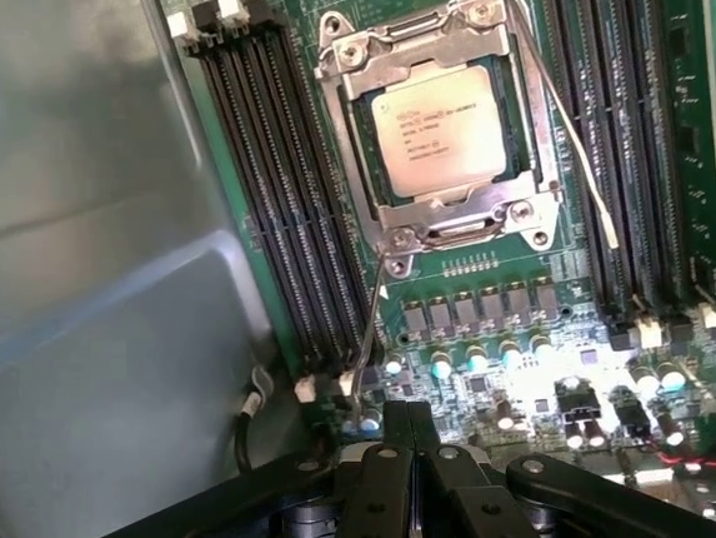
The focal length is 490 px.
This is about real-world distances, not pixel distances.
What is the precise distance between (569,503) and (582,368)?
123 mm

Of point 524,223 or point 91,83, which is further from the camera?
point 524,223

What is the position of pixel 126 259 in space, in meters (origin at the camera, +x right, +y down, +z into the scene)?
(-0.070, -0.003, 0.149)

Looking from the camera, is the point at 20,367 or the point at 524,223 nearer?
the point at 20,367

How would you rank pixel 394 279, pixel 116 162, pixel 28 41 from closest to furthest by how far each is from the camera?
1. pixel 28 41
2. pixel 116 162
3. pixel 394 279

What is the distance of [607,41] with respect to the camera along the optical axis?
0.16 metres

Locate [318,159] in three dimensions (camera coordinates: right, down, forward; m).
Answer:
(-0.015, -0.042, 0.190)

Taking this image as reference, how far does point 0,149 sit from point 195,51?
3.23 inches

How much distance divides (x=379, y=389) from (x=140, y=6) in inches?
7.11

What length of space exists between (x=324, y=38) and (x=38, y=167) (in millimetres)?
105

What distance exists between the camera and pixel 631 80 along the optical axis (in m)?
0.16

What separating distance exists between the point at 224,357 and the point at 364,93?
0.11m

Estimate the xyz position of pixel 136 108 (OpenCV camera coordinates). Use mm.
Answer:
(-75, -55, 168)

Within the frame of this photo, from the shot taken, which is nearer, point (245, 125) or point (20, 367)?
point (20, 367)

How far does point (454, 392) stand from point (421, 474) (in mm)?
109

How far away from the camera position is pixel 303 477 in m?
0.10

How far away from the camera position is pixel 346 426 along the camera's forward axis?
0.748 ft

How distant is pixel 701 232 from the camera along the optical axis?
0.517ft

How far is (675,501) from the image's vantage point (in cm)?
18.8

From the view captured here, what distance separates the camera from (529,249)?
18.7 cm

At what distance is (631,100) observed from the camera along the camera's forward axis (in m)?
0.16

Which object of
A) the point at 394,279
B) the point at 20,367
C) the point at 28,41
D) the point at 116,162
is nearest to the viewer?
the point at 20,367

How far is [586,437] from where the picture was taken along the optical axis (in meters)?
0.20
